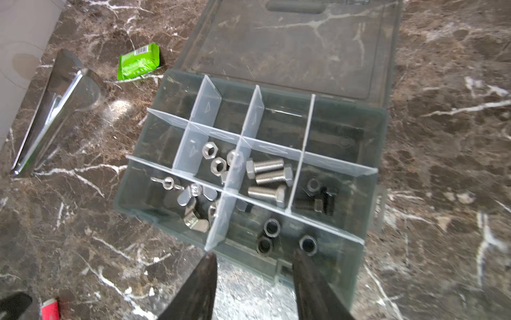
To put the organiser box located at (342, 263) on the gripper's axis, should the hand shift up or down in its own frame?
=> Move the gripper down.
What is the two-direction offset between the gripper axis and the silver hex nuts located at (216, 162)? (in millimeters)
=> You'd move 54 millimeters left and 34 millimeters down.
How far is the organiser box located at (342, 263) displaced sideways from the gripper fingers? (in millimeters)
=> That's 101 millimeters right.
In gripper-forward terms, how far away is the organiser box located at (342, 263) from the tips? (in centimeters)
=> Around 6.9 centimeters forward.
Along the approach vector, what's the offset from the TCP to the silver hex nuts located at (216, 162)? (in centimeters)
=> It's 17.0 centimeters.
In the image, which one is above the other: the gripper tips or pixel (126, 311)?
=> In the image, the gripper tips are above pixel (126, 311).
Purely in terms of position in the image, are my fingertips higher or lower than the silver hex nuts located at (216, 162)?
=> The fingertips are lower in the image.
